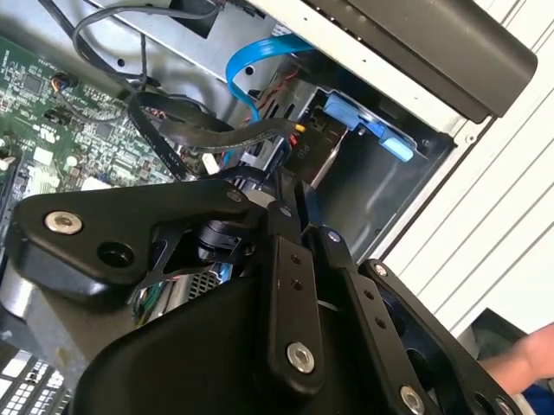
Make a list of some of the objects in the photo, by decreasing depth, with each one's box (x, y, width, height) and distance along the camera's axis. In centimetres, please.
1. green circuit board: [0, 37, 174, 198]; 28.7 cm
2. black cable: [55, 90, 71, 34]; 27.7 cm
3. black cable: [159, 118, 142, 35]; 14.2 cm
4. blue flat cable: [226, 35, 86, 87]; 13.8 cm

